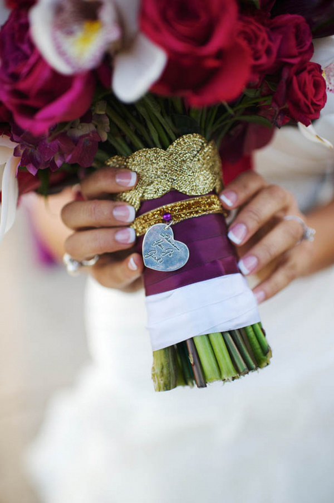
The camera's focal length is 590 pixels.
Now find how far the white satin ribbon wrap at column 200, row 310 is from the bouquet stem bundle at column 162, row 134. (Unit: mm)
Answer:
approximately 93 millimeters
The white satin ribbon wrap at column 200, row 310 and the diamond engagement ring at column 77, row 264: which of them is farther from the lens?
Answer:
the diamond engagement ring
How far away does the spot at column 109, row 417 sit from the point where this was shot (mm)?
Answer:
approximately 476 millimeters
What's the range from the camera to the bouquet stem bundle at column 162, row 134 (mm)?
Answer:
approximately 306 millimeters
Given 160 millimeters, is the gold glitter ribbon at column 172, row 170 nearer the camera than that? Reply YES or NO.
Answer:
NO
